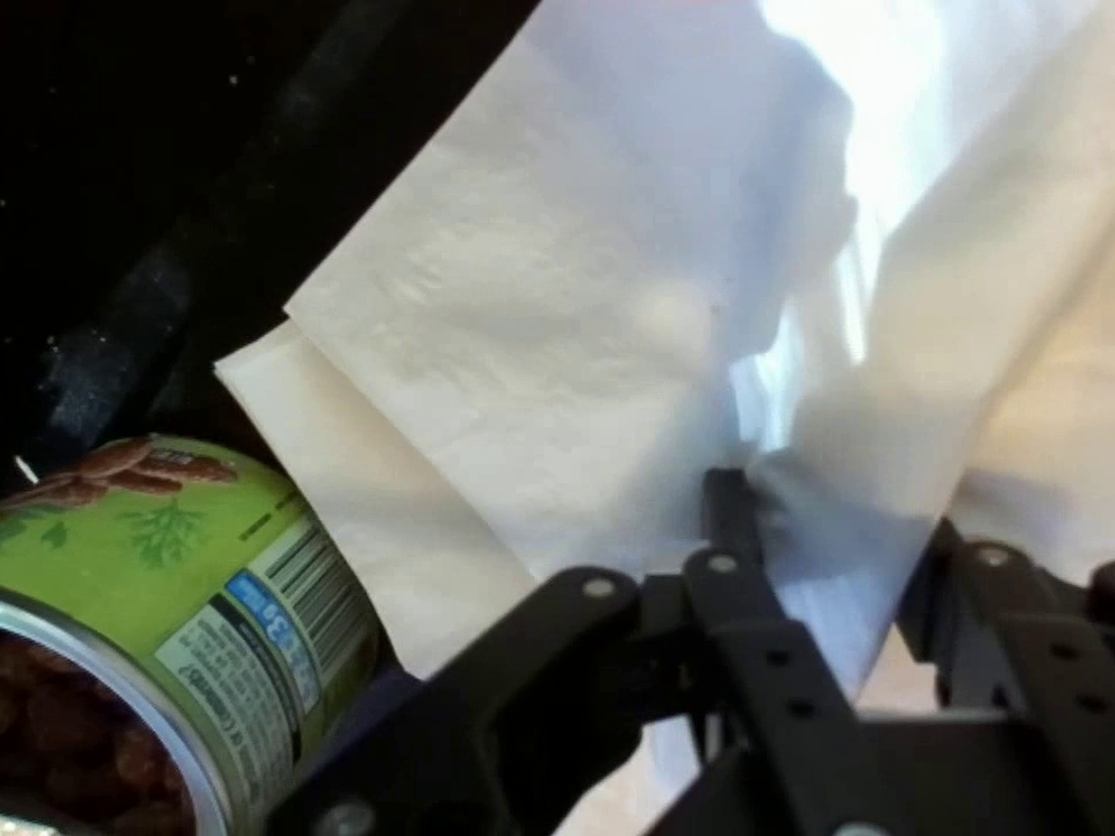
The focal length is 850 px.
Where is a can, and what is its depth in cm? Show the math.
Location: (157, 564)
Edges: (23, 492), (332, 722)
Apparent size = sqrt((332 - 23)^2 + (722 - 492)^2) = 385 px
Actual size ≈ 7.5 cm
Depth = focal length * actual size / apparent size = 850 * 7.5 / 385 = 16.6 cm
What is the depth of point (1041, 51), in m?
0.13
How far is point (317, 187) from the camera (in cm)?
16.9
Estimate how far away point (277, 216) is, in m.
0.17
